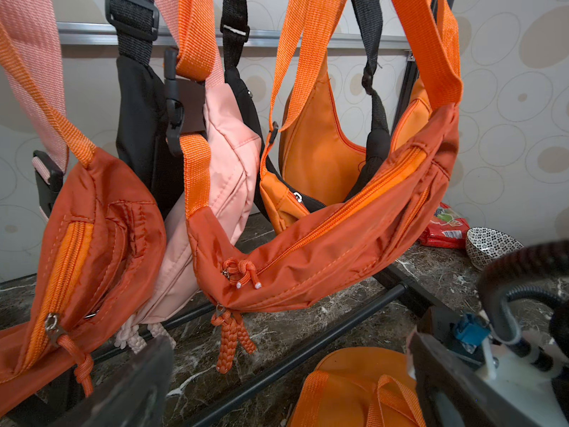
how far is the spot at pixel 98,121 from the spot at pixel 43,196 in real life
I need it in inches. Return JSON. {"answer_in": 14.9}
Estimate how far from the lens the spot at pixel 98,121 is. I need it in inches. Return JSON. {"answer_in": 19.7}
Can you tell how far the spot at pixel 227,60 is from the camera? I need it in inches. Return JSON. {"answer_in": 10.8}
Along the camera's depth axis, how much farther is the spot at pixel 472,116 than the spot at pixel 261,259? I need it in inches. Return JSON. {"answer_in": 18.2}
